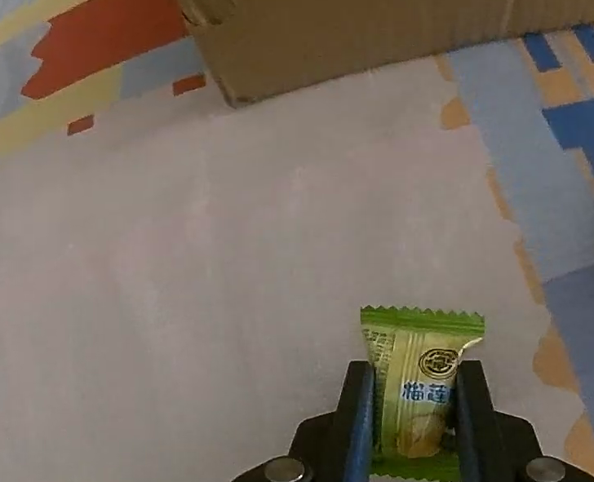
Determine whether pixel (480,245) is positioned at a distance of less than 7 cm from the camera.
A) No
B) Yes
A
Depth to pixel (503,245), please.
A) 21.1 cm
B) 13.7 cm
B
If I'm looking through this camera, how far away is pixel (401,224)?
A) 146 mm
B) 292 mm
A
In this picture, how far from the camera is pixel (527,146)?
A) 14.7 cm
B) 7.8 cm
A
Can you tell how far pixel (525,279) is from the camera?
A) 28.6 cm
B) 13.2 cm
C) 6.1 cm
B
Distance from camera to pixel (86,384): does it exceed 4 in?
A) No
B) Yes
B
